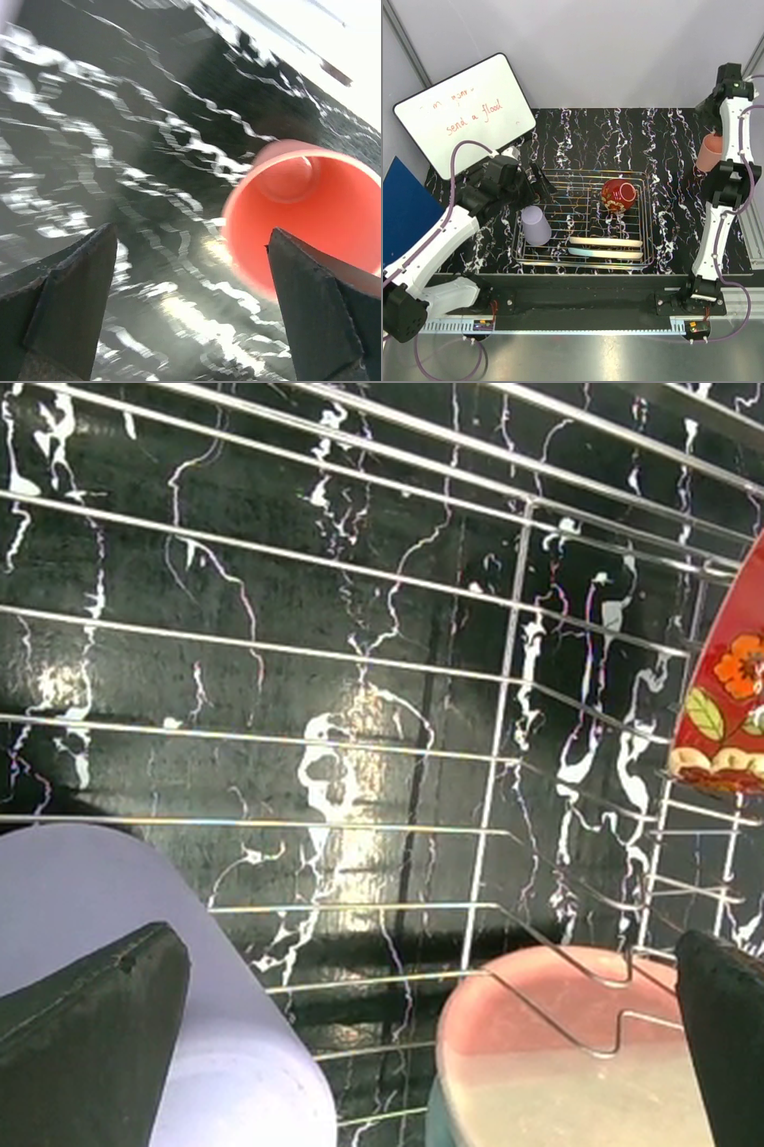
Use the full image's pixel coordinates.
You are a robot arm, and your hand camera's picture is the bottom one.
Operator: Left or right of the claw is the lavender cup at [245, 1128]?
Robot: left
